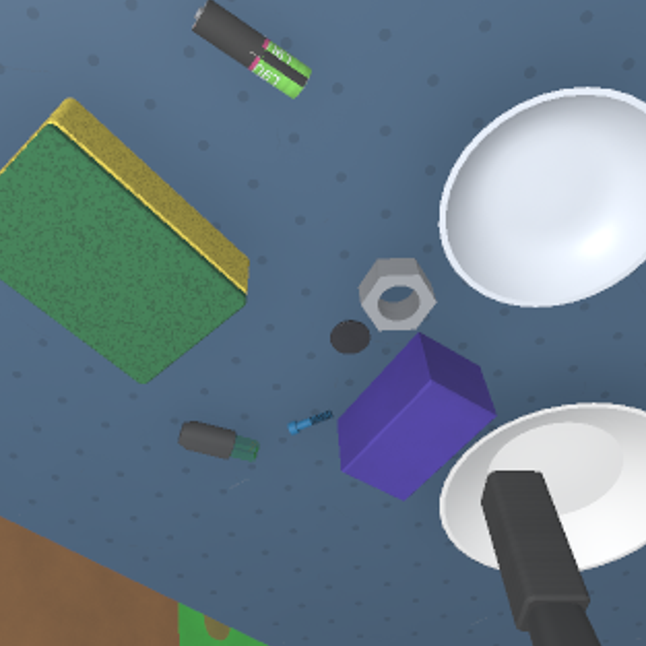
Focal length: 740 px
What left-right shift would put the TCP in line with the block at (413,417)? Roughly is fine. Right: 3 inches.
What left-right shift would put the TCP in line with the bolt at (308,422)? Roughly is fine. Right: 1 inch.
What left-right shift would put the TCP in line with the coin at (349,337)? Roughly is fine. Right: 2 inches.
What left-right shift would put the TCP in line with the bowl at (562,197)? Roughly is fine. Right: 6 inches.
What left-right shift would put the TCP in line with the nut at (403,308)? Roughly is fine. Right: 3 inches.
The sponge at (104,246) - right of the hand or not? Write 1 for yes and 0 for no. 0
